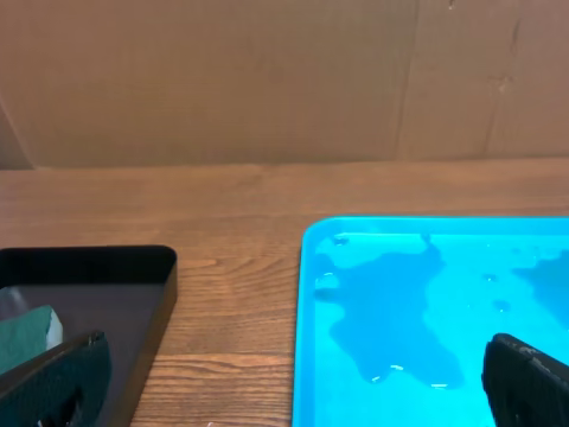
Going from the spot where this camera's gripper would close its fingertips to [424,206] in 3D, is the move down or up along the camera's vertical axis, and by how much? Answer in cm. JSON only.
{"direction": "up", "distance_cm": 4.2}

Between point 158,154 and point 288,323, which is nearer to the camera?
point 288,323

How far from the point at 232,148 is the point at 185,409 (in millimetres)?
448

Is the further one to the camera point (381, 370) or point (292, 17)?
point (292, 17)

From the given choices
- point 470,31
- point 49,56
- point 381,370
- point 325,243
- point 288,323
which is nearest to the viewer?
point 381,370

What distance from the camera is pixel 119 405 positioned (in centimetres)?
23.5

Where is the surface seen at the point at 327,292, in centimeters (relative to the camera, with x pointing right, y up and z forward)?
(4.0, -7.1, 34.8)

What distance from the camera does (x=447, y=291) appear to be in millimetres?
341

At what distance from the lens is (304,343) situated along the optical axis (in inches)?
11.33

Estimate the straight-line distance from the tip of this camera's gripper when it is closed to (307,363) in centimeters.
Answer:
19.4

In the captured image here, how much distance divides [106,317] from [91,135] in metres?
0.434

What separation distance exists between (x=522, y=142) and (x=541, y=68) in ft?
0.376

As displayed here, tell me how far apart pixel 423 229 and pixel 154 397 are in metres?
0.309

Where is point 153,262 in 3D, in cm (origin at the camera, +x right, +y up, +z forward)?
(-12.0, -4.5, 35.7)

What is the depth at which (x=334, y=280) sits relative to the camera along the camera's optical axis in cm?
36.2

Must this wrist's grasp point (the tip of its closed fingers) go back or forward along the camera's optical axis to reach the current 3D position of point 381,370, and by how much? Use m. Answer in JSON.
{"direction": "forward", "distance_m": 0.179}

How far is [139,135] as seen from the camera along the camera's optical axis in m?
0.649

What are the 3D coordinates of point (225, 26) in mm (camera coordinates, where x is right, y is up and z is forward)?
(-81, 258, 534)

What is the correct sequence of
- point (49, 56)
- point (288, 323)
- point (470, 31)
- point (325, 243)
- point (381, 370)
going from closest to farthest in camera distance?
point (381, 370), point (288, 323), point (325, 243), point (470, 31), point (49, 56)

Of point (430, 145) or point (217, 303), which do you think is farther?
point (430, 145)

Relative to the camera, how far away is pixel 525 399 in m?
0.077

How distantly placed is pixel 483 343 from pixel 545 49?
1.487 feet

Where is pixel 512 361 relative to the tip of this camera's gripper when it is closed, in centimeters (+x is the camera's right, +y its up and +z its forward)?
(4.7, 0.2, -1.3)

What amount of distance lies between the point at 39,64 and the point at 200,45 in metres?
0.266

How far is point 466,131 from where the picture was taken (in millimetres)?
586

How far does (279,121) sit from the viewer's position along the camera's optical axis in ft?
1.974

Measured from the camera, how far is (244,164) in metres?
0.622
